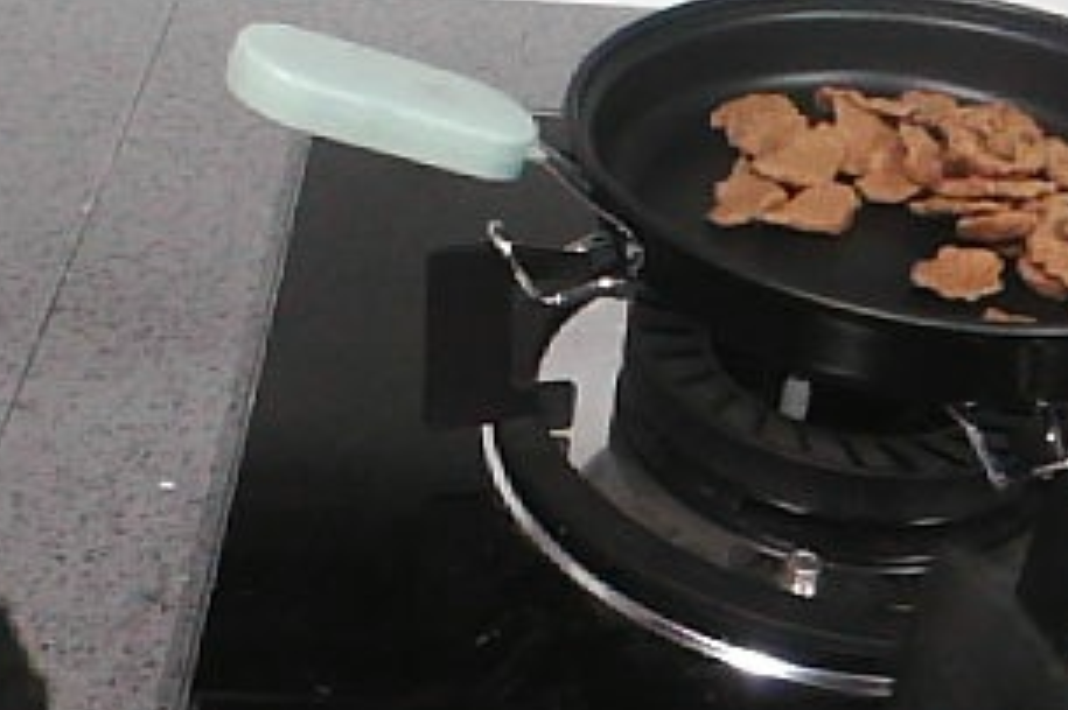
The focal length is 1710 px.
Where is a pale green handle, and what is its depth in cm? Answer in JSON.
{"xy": [320, 85], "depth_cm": 32.9}
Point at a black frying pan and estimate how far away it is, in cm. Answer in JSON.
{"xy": [810, 302], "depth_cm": 32.9}
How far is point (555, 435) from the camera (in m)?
0.411
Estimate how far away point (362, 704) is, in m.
0.355
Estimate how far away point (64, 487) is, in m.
0.411
